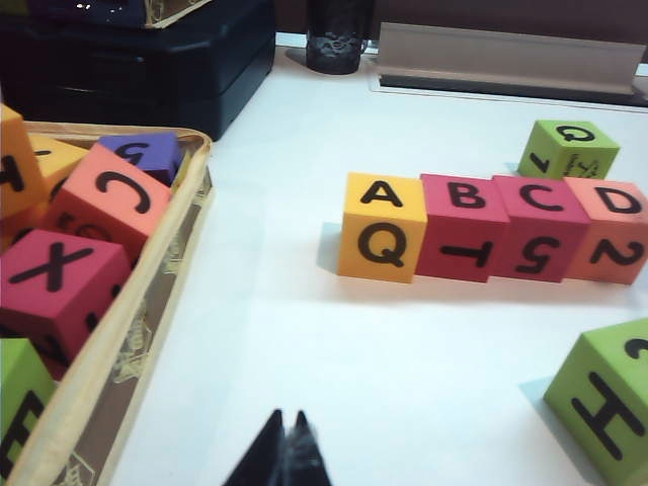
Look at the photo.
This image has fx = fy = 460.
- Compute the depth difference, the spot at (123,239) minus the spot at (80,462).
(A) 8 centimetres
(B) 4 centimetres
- (A) 8 centimetres
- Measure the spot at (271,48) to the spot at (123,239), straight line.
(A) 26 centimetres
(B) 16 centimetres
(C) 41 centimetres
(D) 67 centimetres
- (C) 41 centimetres
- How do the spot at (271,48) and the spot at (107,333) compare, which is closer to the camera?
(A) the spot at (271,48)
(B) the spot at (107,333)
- (B) the spot at (107,333)
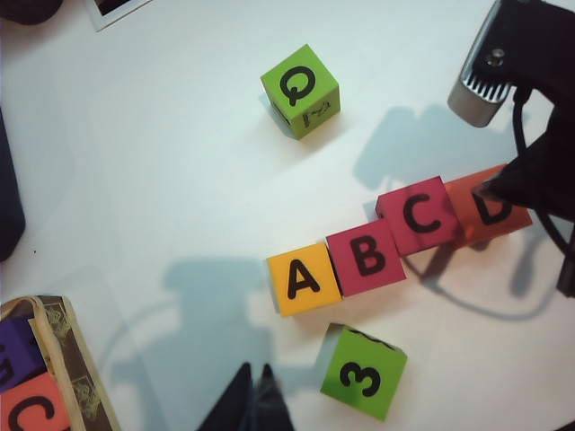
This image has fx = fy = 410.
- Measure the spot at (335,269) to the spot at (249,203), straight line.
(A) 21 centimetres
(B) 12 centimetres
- (B) 12 centimetres
